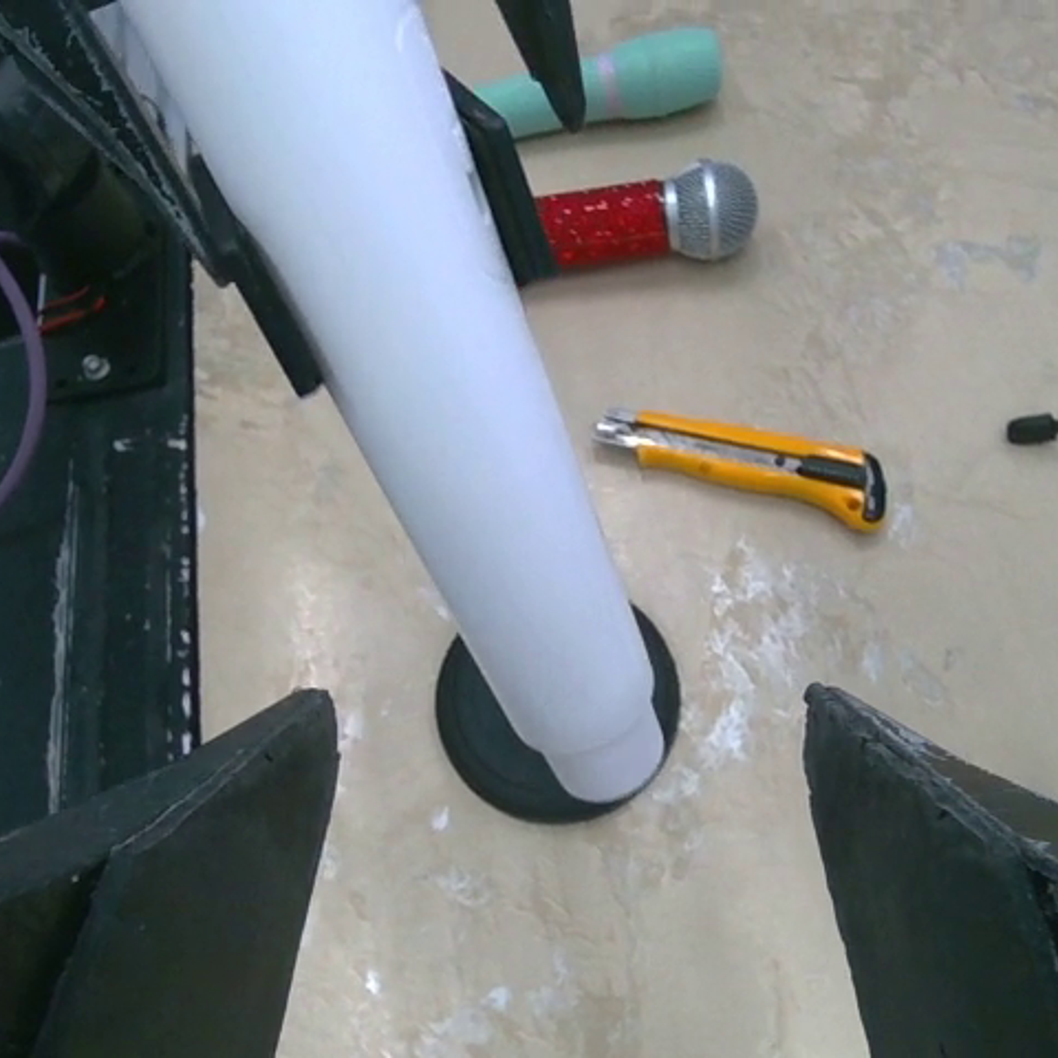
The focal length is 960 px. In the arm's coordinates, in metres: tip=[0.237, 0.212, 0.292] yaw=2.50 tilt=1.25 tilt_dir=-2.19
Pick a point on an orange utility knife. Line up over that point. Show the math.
Orange utility knife: pixel (739, 457)
Where the gripper would land: (631, 882)
Gap right in the image ≈ 0.057 m
Gap up in the image ≈ 0.191 m
Image right, in the arm's axes = (cos(yaw), sin(yaw)) = (cos(2.50), sin(2.50)) = (-0.801, 0.598)
Image up, in the arm's axes = (-sin(yaw), cos(yaw)) = (-0.598, -0.801)
Move = gap right × image right + gap up × image up = 0.057 × (-0.801, 0.598) + 0.191 × (-0.598, -0.801) = (-0.160, -0.119) m
New position = tip + move = (0.237, 0.212) + (-0.160, -0.119) = (0.077, 0.093) m
Distance to move = √((-0.160)² + (-0.119)²) = 0.199 m
Lined up to begin with (within 0.02 m)? 0.199 ≥ 0.02, so no
